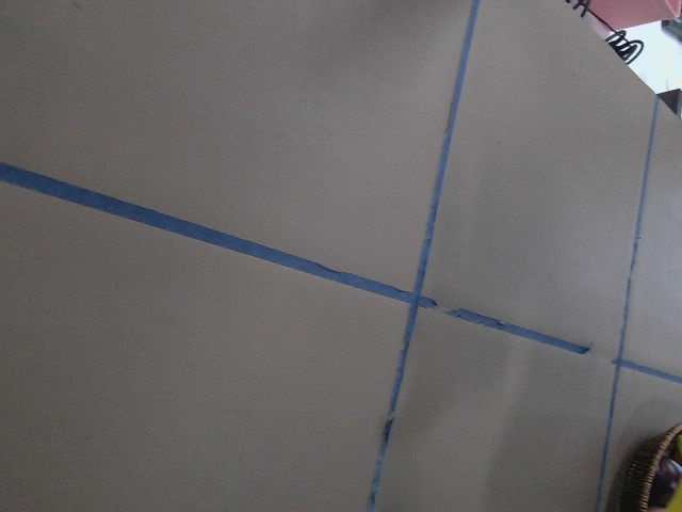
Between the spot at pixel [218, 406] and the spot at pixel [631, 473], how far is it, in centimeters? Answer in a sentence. Taking depth into account, the spot at pixel [631, 473] and the spot at pixel [218, 406] are 60.9 cm apart.
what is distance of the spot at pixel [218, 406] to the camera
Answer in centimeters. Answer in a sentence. Measured from the camera, the spot at pixel [218, 406] is 34.5 cm away.
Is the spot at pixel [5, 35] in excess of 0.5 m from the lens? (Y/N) N
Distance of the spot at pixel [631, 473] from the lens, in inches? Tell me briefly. The depth of the spot at pixel [631, 473] is 26.4 in.
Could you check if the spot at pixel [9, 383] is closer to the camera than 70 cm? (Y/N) Y
